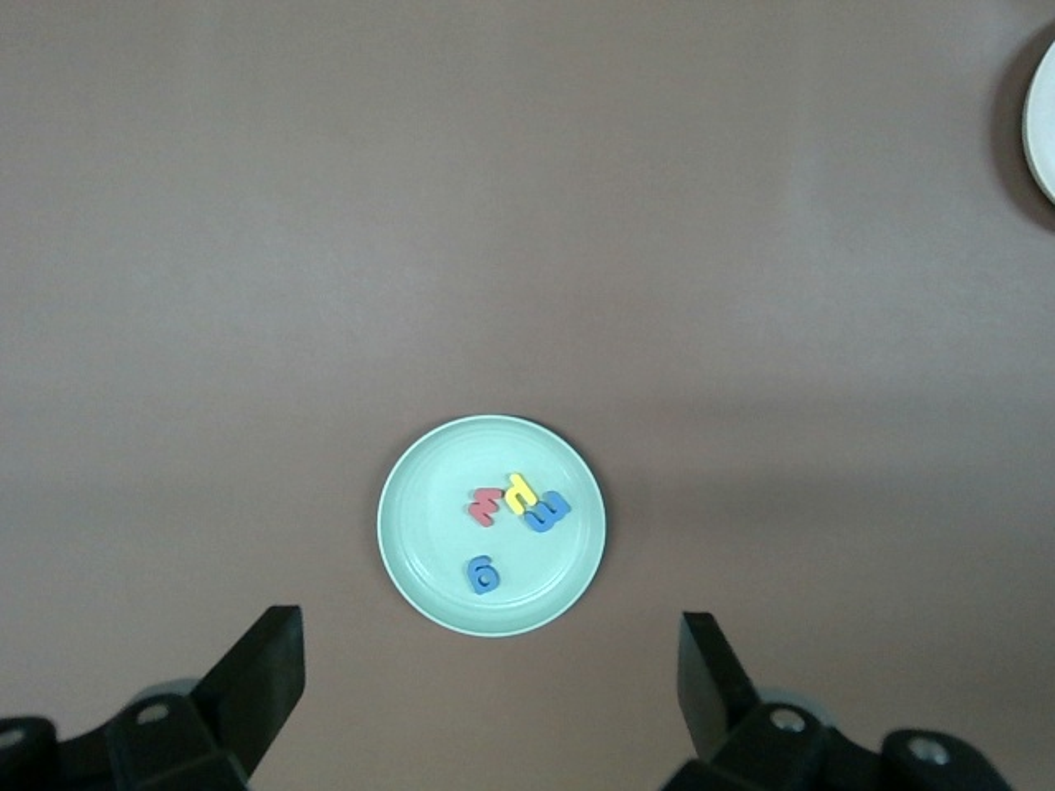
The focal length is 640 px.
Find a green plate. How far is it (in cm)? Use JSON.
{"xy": [544, 561], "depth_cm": 58.3}
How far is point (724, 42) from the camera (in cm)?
54.5
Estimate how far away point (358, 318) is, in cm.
56.5
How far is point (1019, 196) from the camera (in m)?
0.560
